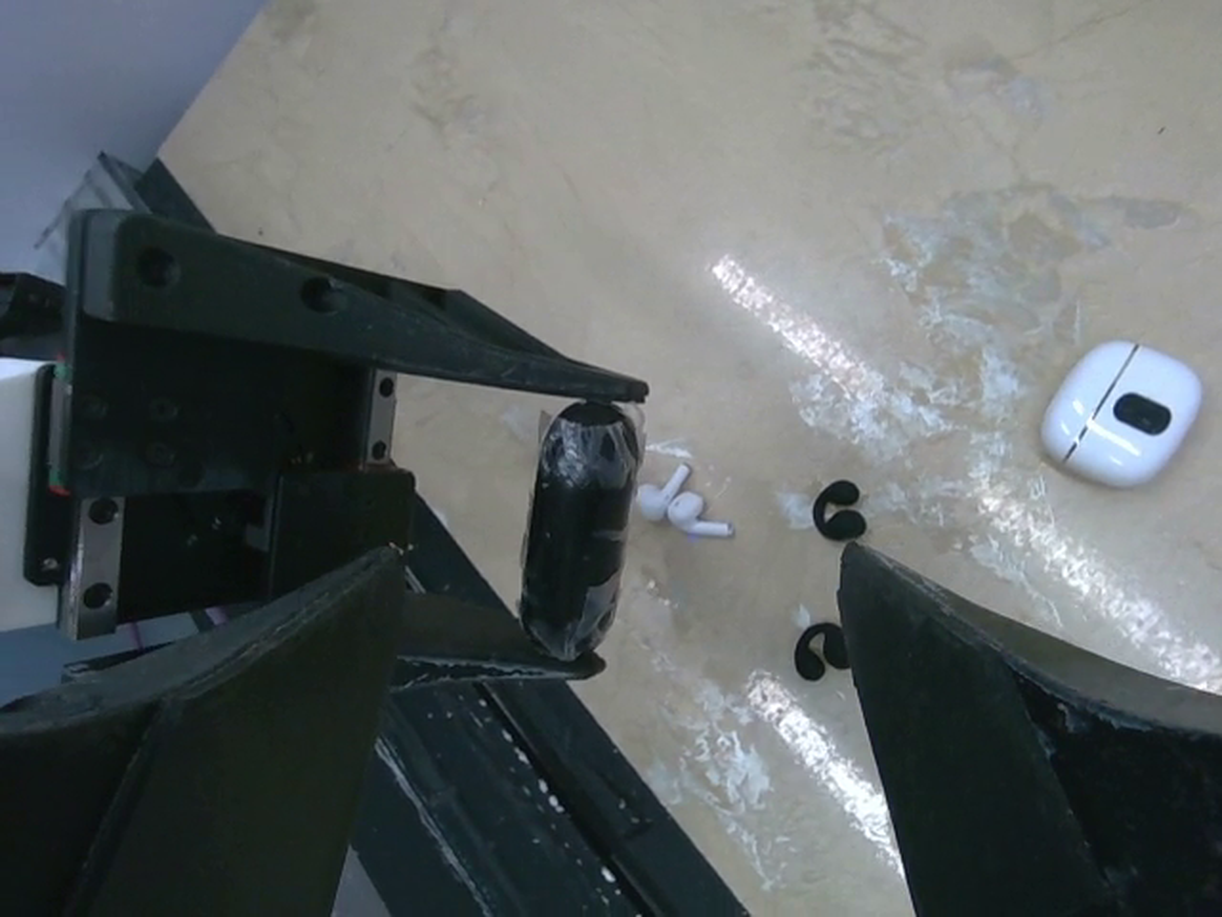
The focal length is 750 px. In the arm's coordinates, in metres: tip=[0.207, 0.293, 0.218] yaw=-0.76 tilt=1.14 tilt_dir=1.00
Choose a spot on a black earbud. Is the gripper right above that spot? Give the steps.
Black earbud: at (808, 663)
Where the gripper would land: (802, 604)
Gap right in the picture ≈ 0.001 m
Gap up in the picture ≈ -0.026 m
Picture right, in the arm's axes = (cos(yaw), sin(yaw)) = (cos(-0.76), sin(-0.76)) = (0.725, -0.689)
Picture up, in the arm's axes = (-sin(yaw), cos(yaw)) = (0.689, 0.725)
Move = gap right · picture right + gap up · picture up = 0.001 · (0.725, -0.689) + (-0.026) · (0.689, 0.725) = (-0.017, -0.020) m
New position = tip + move = (0.207, 0.293) + (-0.017, -0.020) = (0.190, 0.273) m
Length of the move = √((-0.017)² + (-0.020)²) = 0.026 m
Lined up (within 0.02 m)? 0.026 ≥ 0.02, so no
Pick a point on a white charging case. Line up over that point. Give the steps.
White charging case: at (1127, 405)
Where the gripper would land: (802, 604)
Gap right in the picture ≈ 0.129 m
Gap up in the picture ≈ 0.069 m
Picture right, in the arm's axes = (cos(yaw), sin(yaw)) = (cos(-0.76), sin(-0.76)) = (0.725, -0.689)
Picture up, in the arm's axes = (-sin(yaw), cos(yaw)) = (0.689, 0.725)
Move = gap right · picture right + gap up · picture up = 0.129 · (0.725, -0.689) + 0.069 · (0.689, 0.725) = (0.141, -0.039) m
New position = tip + move = (0.207, 0.293) + (0.141, -0.039) = (0.348, 0.254) m
Length of the move = √(0.141² + (-0.039)²) = 0.146 m
Lined up already (within 0.02 m)? 0.146 ≥ 0.02, so no
